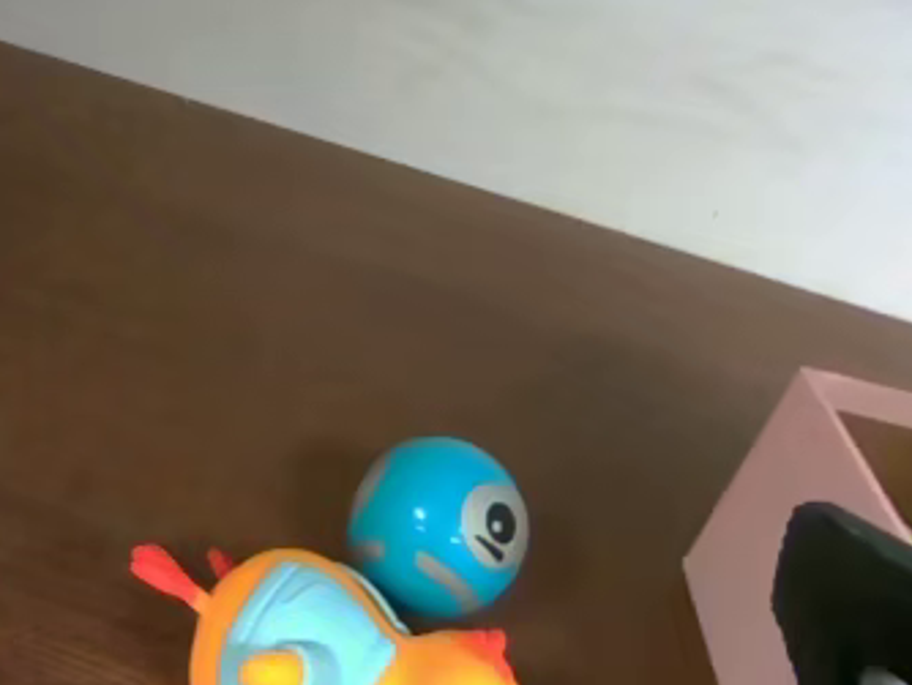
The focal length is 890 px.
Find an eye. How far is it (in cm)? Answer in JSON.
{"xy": [492, 511], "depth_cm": 27.9}
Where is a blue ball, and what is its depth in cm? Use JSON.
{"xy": [438, 511], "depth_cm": 27.6}
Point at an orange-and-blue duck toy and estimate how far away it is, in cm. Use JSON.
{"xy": [312, 664], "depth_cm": 22.2}
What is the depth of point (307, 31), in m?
0.61
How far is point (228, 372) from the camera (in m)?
0.39
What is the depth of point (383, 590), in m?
0.28
